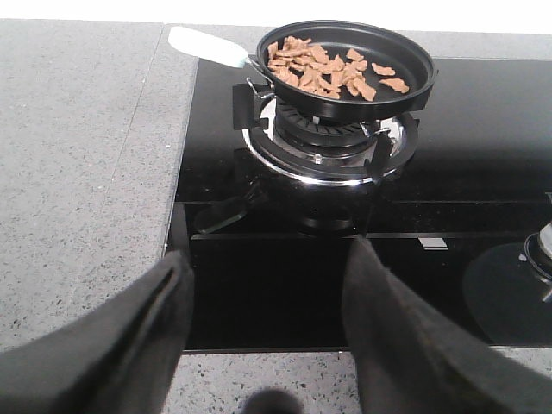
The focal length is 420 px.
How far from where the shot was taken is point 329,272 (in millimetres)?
321

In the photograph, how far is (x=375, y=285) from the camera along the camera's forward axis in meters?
0.101

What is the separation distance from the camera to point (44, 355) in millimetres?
66

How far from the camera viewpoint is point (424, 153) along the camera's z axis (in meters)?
0.433

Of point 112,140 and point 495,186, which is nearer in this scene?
point 495,186

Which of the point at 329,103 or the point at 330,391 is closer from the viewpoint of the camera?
the point at 330,391

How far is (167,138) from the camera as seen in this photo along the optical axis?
436 millimetres

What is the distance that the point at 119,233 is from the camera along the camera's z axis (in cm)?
34.4

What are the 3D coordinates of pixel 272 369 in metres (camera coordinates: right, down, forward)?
(-0.003, 0.115, 0.269)

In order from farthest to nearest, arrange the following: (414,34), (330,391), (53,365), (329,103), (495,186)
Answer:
(414,34) > (495,186) > (329,103) > (330,391) > (53,365)

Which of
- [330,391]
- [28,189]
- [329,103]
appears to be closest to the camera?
[330,391]

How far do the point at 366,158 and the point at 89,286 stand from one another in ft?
0.847

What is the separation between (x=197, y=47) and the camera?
33.1 centimetres

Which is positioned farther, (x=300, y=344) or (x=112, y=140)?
(x=112, y=140)

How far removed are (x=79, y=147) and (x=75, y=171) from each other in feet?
0.120

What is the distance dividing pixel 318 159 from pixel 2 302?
0.893 ft

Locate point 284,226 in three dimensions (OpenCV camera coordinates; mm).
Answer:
(6, 32, 353)

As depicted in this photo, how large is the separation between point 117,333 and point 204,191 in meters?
0.308

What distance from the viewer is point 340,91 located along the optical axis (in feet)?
1.276

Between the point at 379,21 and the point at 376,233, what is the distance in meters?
0.435

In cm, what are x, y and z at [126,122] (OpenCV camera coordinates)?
(-16.0, -6.9, 45.2)

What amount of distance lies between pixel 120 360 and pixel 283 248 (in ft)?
0.871

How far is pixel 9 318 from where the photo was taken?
11.33 inches
